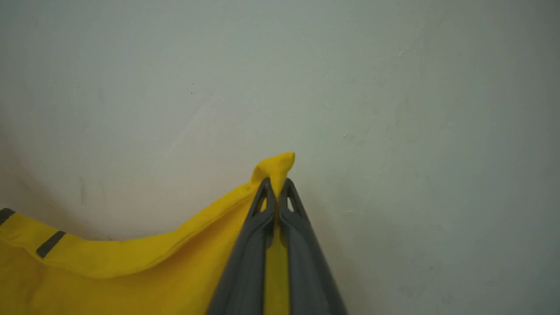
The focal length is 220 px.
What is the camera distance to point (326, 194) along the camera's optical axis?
15.7cm

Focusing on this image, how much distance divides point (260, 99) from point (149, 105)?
3.38 inches

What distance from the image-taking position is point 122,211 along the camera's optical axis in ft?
0.58

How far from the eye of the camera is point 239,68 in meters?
0.15

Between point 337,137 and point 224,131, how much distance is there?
0.266 feet

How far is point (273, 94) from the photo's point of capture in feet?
0.51

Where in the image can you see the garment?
(131, 271)

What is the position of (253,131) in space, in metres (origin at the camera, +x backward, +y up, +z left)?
(-0.156, 0.018, 0.018)

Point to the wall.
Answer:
[393,87]

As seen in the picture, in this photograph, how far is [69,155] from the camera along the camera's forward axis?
0.579ft

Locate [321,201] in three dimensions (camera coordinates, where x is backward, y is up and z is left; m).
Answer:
(-0.158, -0.034, -0.031)

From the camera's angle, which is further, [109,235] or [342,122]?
[109,235]

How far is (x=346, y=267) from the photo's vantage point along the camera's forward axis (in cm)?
16.6

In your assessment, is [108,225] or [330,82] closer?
[330,82]

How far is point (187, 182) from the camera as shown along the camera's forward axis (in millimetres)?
165

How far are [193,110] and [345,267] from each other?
0.17m

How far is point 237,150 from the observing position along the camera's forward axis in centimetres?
15.7

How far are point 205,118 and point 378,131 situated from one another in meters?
0.12
